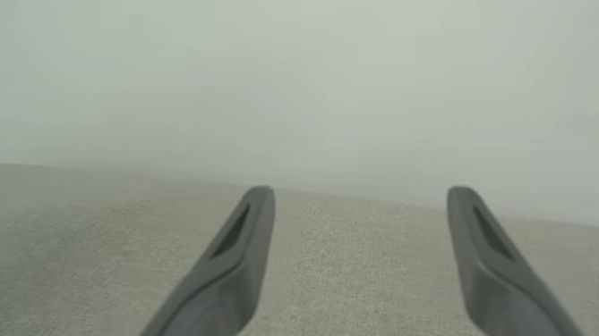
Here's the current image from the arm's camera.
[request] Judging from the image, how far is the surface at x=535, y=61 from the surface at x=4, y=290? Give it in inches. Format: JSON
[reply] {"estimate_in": 23.7}
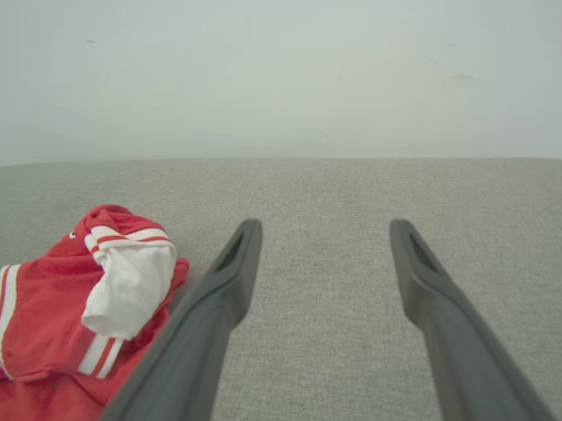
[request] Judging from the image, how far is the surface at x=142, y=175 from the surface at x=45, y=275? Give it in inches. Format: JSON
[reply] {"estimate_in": 10.6}
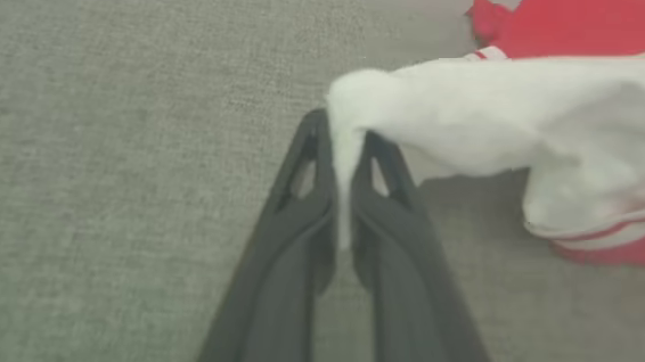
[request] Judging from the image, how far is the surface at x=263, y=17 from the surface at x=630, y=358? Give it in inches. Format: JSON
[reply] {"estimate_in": 6.8}
